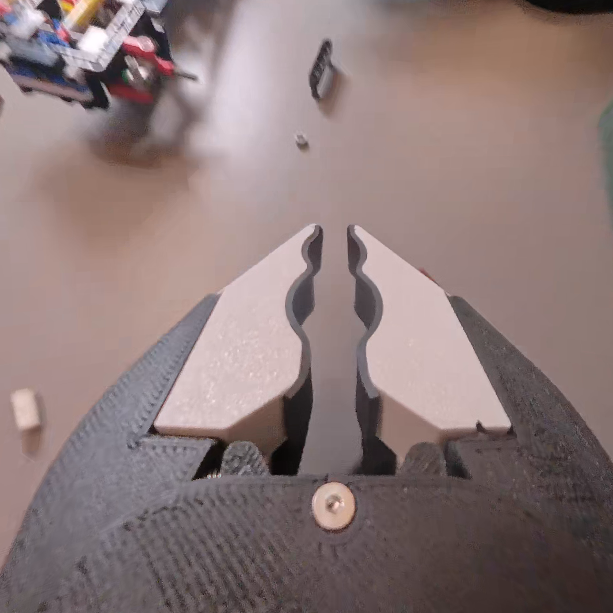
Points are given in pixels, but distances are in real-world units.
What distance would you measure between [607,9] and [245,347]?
1.243 ft

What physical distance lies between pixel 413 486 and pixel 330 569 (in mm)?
15

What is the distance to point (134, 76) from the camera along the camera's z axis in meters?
0.19

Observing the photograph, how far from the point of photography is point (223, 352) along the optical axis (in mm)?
83

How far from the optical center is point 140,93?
7.85 inches

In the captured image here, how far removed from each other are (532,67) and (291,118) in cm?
18.1

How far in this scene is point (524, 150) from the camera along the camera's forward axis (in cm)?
20.8

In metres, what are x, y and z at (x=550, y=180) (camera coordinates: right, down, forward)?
(0.153, -0.080, 0.202)

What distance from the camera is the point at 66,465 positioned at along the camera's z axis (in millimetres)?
66

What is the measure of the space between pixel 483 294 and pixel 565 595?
0.534 feet

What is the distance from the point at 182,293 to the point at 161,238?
37mm

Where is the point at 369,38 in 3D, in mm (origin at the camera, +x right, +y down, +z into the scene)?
(48, -204, 242)

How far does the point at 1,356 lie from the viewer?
0.645ft

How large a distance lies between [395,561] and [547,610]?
0.02 metres

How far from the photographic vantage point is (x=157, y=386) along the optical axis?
0.252 ft

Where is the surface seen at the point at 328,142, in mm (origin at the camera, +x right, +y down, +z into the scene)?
(15, -109, 220)

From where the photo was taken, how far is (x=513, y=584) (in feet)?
0.15

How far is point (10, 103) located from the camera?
24.3 centimetres
